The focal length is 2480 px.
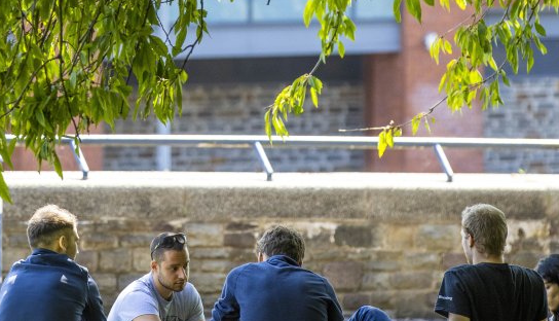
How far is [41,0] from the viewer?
31.6 feet

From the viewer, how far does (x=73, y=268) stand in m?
12.5

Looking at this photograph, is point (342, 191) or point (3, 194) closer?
point (3, 194)

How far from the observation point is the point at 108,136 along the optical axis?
21897mm

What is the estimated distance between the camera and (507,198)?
835 inches

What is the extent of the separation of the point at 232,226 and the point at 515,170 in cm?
2606

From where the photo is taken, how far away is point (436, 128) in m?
47.1

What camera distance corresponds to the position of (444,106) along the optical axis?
155 feet

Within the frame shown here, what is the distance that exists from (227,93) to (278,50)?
2659 millimetres

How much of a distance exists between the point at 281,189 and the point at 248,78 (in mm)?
27456

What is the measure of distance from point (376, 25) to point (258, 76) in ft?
8.80

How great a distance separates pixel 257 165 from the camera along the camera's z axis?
4906 centimetres

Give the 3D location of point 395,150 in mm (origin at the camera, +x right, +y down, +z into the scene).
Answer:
(1386, -117, 29799)

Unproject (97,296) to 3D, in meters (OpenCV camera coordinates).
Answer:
(-0.94, 0.70, 12.78)

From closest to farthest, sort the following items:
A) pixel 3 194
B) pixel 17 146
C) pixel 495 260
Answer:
pixel 3 194 → pixel 495 260 → pixel 17 146

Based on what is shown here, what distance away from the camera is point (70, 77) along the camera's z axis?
914 centimetres

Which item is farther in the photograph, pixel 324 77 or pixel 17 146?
pixel 324 77

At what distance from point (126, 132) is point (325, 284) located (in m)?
35.3

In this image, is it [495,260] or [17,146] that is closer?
[495,260]

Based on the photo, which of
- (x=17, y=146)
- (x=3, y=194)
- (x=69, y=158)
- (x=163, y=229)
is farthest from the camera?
(x=17, y=146)

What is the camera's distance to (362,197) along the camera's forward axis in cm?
2106

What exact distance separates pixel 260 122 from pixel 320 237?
90.3 ft

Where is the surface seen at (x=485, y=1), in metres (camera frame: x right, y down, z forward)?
(1.30, -1.00, 15.68)
